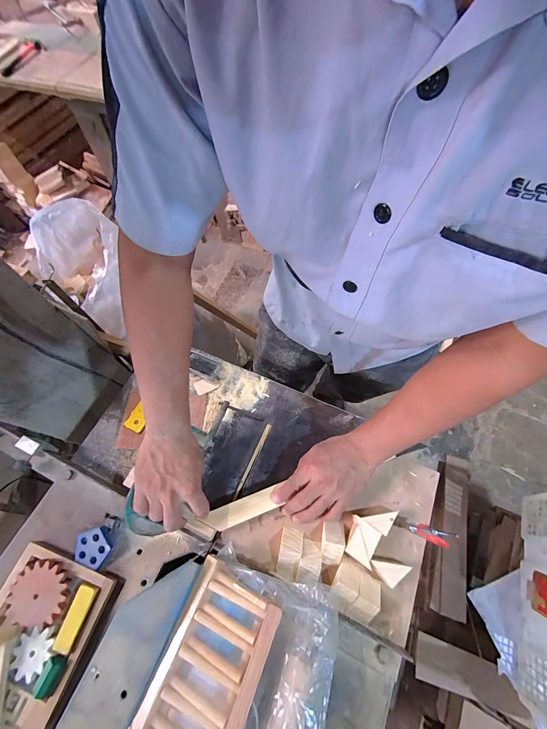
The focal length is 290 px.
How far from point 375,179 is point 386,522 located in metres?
0.458

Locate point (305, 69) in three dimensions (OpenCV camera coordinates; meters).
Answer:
(0.018, -0.166, 0.163)

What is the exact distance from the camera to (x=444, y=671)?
30.72 inches

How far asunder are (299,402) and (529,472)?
1.236 m

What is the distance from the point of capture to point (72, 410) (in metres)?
0.749

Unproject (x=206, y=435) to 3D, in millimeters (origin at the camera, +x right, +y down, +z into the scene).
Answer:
(-118, 125, 513)

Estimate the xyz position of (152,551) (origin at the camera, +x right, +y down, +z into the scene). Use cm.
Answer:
(-19.5, 30.0, 46.6)

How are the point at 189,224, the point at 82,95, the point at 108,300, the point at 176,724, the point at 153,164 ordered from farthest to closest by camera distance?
1. the point at 82,95
2. the point at 108,300
3. the point at 176,724
4. the point at 189,224
5. the point at 153,164

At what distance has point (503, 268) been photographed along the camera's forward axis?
18.7 cm

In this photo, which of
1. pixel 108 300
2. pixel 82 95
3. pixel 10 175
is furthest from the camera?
pixel 10 175

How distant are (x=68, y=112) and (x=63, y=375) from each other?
6.556 feet

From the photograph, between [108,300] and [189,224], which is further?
[108,300]

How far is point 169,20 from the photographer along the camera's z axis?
0.172 m

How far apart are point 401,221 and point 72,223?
101.1 centimetres

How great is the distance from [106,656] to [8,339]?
1.718ft

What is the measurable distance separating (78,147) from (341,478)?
243.1 centimetres

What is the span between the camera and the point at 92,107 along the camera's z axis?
1280mm

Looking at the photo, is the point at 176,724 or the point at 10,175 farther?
the point at 10,175

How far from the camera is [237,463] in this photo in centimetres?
52.2

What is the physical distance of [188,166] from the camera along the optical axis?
25.0 centimetres

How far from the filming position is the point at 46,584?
0.431 meters

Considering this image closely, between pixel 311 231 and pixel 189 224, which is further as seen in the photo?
pixel 189 224

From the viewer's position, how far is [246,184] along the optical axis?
9.58 inches
